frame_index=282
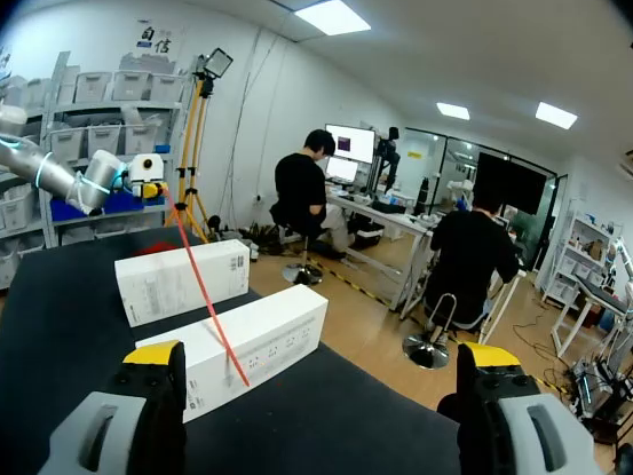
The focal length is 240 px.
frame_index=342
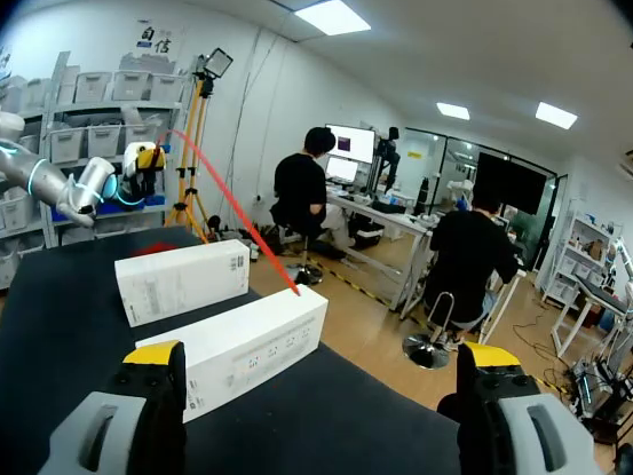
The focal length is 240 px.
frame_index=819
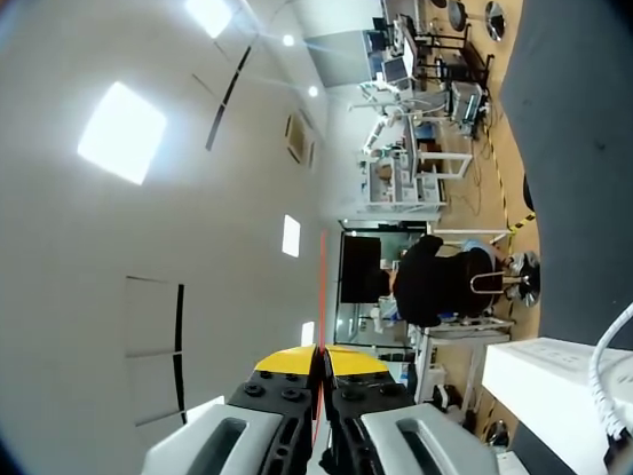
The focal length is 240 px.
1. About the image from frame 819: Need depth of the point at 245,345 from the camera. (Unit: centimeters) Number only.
263
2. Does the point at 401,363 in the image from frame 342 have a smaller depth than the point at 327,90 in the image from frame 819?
Yes.
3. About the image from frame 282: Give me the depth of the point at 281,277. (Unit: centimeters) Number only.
214
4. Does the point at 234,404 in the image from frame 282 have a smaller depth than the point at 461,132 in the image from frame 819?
Yes.
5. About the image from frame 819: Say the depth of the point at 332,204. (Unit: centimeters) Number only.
512
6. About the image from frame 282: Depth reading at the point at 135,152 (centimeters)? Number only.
133
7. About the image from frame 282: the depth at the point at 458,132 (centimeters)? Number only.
472
